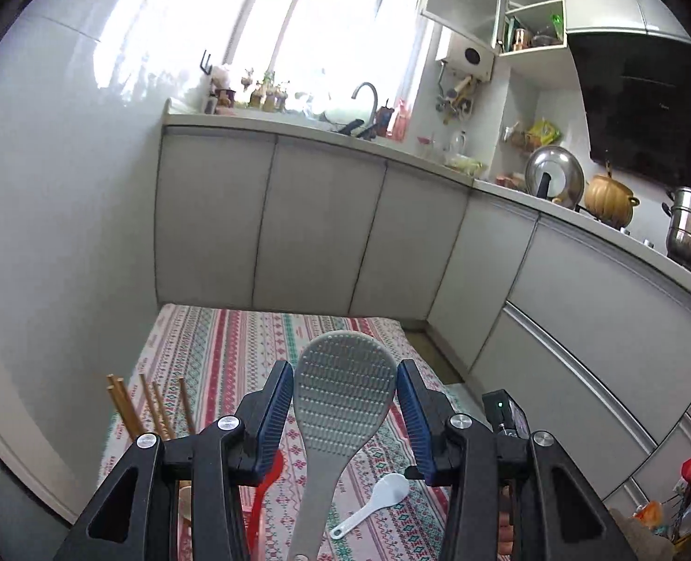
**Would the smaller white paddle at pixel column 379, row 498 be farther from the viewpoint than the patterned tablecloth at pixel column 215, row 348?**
no

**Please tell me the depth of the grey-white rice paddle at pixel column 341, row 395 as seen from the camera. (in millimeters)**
117

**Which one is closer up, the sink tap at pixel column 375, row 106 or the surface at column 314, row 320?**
surface at column 314, row 320

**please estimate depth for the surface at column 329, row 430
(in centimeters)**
11.2

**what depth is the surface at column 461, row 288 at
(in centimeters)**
114.5

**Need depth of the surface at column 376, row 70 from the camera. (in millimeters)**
1389

